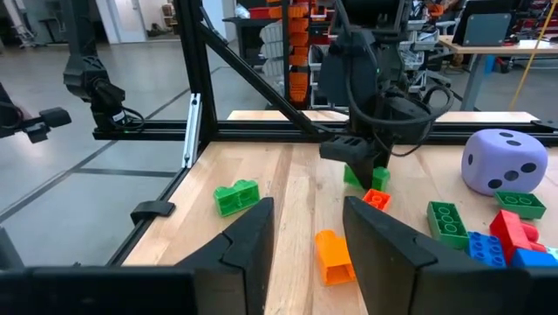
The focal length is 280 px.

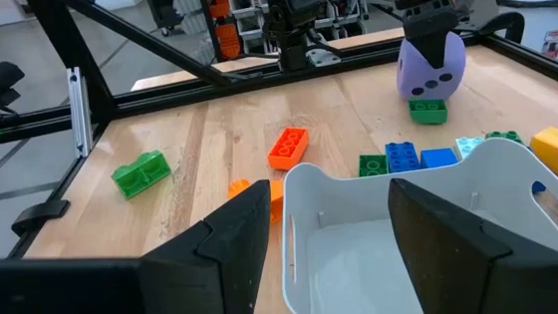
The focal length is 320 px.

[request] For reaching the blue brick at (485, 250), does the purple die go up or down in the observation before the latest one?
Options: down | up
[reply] down
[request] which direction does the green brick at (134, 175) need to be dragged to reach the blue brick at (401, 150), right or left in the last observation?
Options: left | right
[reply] right
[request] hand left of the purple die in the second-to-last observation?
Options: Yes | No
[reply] Yes
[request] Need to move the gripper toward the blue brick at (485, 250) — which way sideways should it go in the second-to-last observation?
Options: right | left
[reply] right
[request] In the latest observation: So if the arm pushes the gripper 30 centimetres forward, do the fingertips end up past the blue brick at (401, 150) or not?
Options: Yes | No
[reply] Yes
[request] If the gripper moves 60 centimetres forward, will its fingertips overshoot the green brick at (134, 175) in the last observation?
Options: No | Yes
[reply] Yes
